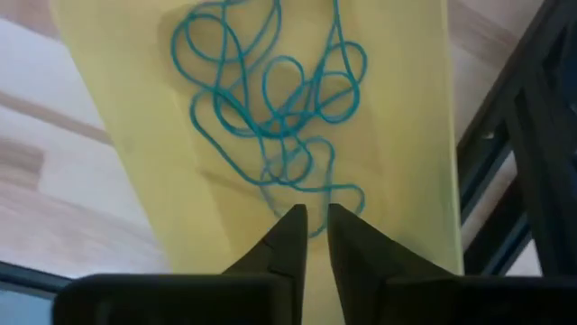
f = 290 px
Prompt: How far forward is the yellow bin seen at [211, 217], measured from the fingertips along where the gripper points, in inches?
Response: Around 2.8 in.

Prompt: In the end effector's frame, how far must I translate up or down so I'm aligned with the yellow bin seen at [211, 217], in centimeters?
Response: Down: 4.4 cm.

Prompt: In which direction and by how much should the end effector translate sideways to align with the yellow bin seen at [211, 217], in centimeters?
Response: Left: 6.2 cm.

